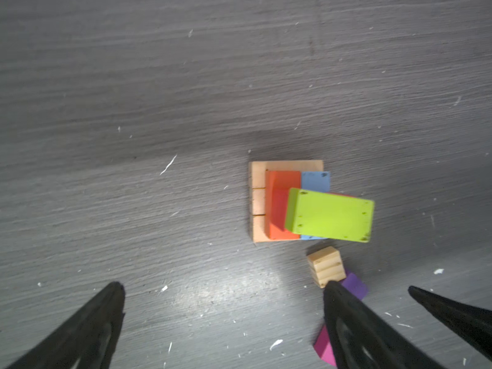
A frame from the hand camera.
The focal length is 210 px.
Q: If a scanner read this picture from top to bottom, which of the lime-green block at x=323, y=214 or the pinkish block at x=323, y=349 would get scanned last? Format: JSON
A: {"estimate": "the pinkish block"}
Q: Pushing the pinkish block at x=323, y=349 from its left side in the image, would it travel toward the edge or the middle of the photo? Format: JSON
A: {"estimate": "the edge"}
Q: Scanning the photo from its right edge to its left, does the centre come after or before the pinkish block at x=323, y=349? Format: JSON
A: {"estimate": "after"}
